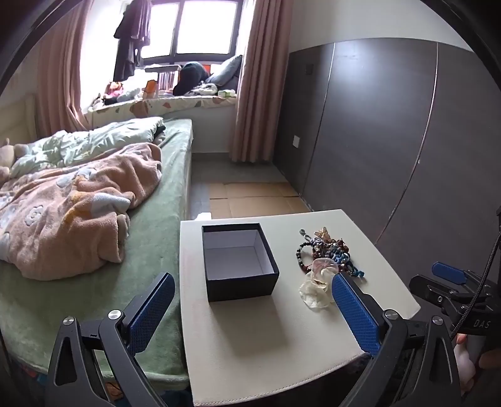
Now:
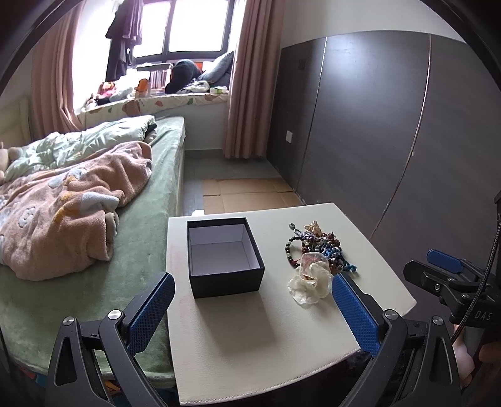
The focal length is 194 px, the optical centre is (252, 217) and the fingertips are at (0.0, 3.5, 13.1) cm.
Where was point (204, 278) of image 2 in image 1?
[220, 283]
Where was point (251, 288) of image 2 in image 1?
[264, 292]
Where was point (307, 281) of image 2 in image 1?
[318, 286]
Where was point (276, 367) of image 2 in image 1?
[287, 369]
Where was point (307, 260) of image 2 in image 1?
[318, 265]
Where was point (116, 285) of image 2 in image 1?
[128, 288]
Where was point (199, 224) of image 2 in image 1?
[214, 228]
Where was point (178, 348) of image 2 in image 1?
[192, 351]
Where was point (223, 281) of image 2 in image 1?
[238, 286]
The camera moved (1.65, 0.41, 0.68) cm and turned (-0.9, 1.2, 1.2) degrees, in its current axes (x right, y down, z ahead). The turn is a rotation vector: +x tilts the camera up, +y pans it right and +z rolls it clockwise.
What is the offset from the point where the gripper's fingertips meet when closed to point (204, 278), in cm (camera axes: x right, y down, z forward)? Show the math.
In image 1: (220, 283)
Lens distortion: too large to triangulate
Depth: about 23.8 cm
Right of the camera: about -6.3 cm
Down from the camera: about 8.0 cm
Offset = (right, down, depth) - fingertips = (-6.3, 8.0, 23.8) - (0.0, 3.5, 13.1) = (-6.3, 4.5, 10.7) cm
Is that point where the fingertips would close? no
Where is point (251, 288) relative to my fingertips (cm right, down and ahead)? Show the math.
In image 1: (264, 292)
Lens distortion: too large to triangulate
Depth: about 28.2 cm
Right of the camera: about -0.1 cm
Down from the camera: about 10.8 cm
Offset = (right, down, depth) - fingertips = (-0.1, 10.8, 28.2) - (0.0, 3.5, 13.1) = (-0.1, 7.3, 15.1) cm
Is that point where the fingertips would close? no
